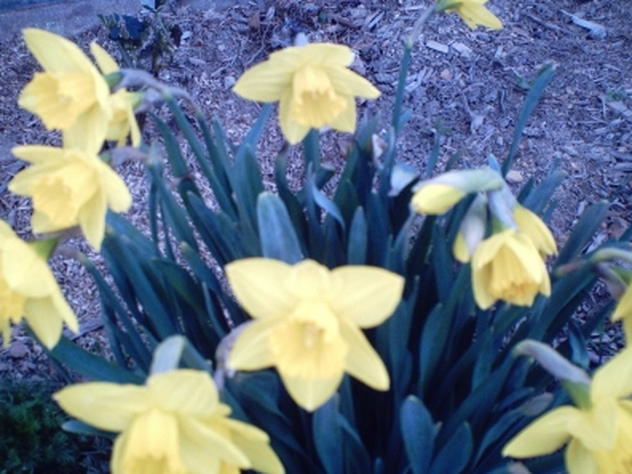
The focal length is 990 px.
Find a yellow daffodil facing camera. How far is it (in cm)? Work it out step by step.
Pixel: (171, 433)
Edge pixels: (55, 396), (283, 470)
Span in the image = sqrt((283 - 55)**2 + (470 - 396)**2) = 240 px
Actual span ~ 9.6 cm
Distance from the camera = focal length * actual span / span in the image = 990 * 9.6 / 240 = 39.6 cm
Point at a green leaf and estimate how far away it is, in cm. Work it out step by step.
Pixel: (527, 112)
Edge pixels: (501, 173), (549, 64)
Span in the image = sqrt((549 - 501)**2 + (173 - 64)**2) = 119 px
Actual span ~ 6.2 cm
Distance from the camera = focal length * actual span / span in the image = 990 * 6.2 / 119 = 51.6 cm
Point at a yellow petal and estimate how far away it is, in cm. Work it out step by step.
Pixel: (104, 404)
Edge pixels: (53, 398), (150, 404)
Span in the image = sqrt((150 - 53)**2 + (404 - 398)**2) = 97 px
Actual span ~ 3.9 cm
Distance from the camera = focal length * actual span / span in the image = 990 * 3.9 / 97 = 39.8 cm
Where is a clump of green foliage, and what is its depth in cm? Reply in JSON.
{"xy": [15, 457], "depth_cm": 60.9}
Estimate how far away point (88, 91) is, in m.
0.444
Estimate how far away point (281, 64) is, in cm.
47.0
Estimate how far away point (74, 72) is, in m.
0.447
